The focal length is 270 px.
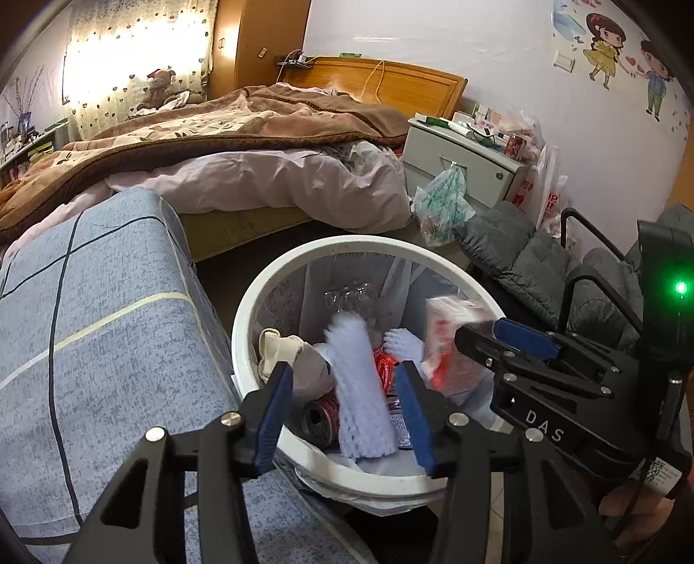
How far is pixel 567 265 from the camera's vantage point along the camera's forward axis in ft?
1.588

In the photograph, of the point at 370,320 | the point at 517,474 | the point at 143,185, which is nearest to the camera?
the point at 517,474

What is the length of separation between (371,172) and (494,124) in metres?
0.607

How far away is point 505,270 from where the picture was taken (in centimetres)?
42.6

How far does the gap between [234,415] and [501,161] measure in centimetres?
83.4

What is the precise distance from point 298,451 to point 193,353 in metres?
0.096

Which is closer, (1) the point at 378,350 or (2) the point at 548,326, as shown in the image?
(1) the point at 378,350

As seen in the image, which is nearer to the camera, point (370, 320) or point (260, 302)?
point (260, 302)

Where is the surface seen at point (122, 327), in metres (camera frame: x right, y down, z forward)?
(-0.171, 0.022, 0.154)

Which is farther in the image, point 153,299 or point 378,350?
point 378,350

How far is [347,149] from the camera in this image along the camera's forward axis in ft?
2.342

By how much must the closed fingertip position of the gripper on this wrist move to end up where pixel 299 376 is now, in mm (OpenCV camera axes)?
(-30, 20, 51)

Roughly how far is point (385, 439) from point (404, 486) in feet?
0.250

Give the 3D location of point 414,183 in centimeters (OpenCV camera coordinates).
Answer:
(24.7, -40.0, 84.2)

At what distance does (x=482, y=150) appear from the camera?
2.029ft

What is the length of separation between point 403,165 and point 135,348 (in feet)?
3.064

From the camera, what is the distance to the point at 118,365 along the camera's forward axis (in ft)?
0.441

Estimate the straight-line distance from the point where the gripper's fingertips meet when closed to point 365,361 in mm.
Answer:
106

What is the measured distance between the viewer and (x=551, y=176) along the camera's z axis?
676 millimetres

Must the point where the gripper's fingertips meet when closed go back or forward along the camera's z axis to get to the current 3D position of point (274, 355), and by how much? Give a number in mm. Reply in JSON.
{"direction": "forward", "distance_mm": 45}

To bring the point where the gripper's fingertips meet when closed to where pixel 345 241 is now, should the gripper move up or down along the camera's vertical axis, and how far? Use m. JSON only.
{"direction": "up", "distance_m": 0.093}

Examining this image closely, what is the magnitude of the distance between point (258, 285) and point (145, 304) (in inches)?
3.92

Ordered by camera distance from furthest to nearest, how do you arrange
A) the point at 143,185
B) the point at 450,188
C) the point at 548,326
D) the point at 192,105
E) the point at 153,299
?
1. the point at 192,105
2. the point at 450,188
3. the point at 143,185
4. the point at 548,326
5. the point at 153,299

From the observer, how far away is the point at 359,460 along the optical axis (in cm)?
18.9

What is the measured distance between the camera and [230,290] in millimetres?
648

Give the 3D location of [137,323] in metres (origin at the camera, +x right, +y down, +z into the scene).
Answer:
(-0.157, 0.019, 0.160)

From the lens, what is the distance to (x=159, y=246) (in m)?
0.229
